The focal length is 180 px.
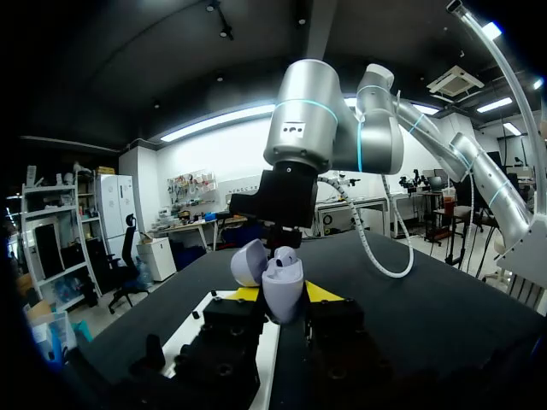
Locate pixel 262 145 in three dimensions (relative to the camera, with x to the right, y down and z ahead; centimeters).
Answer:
(-42.2, -125.9, 308.7)

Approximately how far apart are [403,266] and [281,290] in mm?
351

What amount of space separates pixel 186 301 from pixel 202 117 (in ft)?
10.844

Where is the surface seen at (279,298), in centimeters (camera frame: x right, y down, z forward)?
(-0.4, 4.8, 9.6)

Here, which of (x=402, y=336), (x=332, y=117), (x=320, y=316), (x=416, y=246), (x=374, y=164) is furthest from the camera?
(x=416, y=246)

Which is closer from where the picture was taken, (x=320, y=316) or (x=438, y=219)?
(x=320, y=316)

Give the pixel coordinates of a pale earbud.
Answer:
[287,257]

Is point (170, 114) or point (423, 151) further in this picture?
point (423, 151)

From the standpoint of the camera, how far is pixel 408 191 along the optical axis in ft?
8.052

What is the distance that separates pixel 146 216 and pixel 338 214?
11.798ft

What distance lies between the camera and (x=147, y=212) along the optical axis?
2.766m

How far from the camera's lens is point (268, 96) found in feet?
8.523

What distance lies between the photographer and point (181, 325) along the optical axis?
21.4 centimetres

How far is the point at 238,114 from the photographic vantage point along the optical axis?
2.619 m

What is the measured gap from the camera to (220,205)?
3.131 metres

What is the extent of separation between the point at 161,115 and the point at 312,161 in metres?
3.981

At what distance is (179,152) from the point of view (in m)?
3.155

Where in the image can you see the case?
[282, 287]

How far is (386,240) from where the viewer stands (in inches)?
20.17
